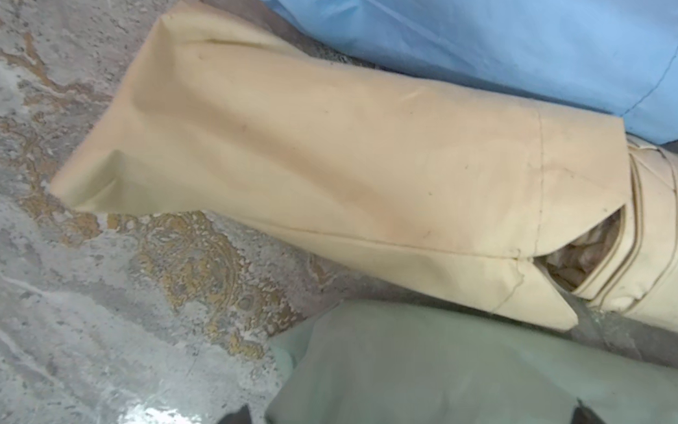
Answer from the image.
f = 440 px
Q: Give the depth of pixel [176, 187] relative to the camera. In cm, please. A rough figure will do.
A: Close to 11 centimeters.
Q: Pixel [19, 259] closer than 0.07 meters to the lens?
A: no
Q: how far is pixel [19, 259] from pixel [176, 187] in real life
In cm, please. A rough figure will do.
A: Straight line: 8 centimeters.
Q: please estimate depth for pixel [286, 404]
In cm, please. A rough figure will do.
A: Maybe 11 centimeters.
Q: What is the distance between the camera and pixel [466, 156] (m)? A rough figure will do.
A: Depth: 0.13 meters.
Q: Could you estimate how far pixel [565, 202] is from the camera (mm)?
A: It's about 129 millimeters away.
